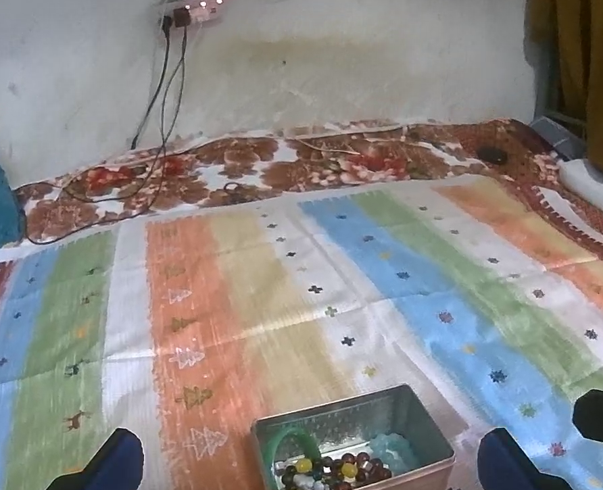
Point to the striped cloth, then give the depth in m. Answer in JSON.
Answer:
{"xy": [235, 292], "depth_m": 0.583}

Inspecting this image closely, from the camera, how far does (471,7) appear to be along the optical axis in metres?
1.12

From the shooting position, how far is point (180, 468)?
0.32m

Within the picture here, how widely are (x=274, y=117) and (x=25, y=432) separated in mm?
1009

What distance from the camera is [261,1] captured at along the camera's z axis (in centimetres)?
99.4

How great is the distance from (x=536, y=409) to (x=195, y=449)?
0.36 meters

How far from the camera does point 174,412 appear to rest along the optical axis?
38.6cm

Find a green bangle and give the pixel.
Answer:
[289,445]

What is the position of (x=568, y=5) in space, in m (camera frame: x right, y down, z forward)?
(0.795, -0.789, 0.933)

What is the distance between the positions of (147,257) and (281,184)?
0.40 meters

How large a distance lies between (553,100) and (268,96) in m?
1.01

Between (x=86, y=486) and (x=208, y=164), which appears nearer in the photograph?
(x=86, y=486)

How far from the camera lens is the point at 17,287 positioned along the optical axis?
0.62m

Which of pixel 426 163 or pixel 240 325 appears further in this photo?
pixel 426 163

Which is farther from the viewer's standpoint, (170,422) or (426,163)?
(426,163)

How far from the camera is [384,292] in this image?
57.3 cm

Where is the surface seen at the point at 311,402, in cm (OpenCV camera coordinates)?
(1.0, 16.1, 40.4)

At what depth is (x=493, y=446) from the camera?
9.2 centimetres

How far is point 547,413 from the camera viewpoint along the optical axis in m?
0.36
